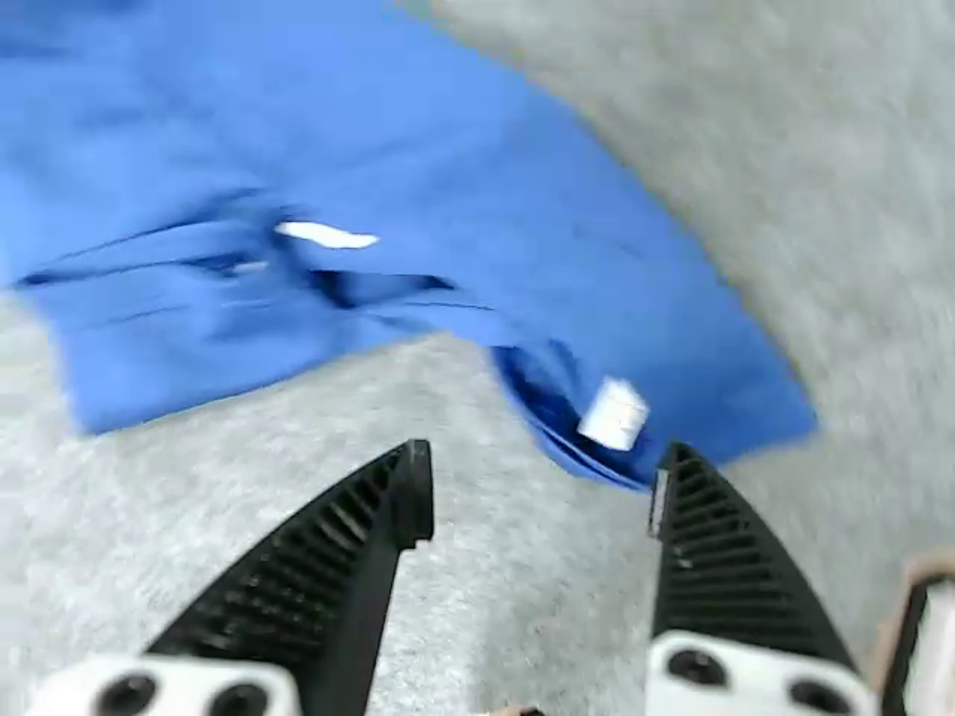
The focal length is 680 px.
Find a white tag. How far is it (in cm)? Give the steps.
Position in the image: (612, 410)
Edge pixels: (600, 443), (633, 386)
Size in pixels = √((633 − 600)² + (443 − 386)²) = 66 px
Real size ≈ 2.6 cm
Depth = focal length × real size ÷ size in pixels = 680 × 2.6 ÷ 66 = 26.8 cm
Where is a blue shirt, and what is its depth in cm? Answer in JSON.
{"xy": [449, 196], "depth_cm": 26.4}
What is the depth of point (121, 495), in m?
0.289
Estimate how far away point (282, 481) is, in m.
0.285
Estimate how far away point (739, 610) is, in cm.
8.6
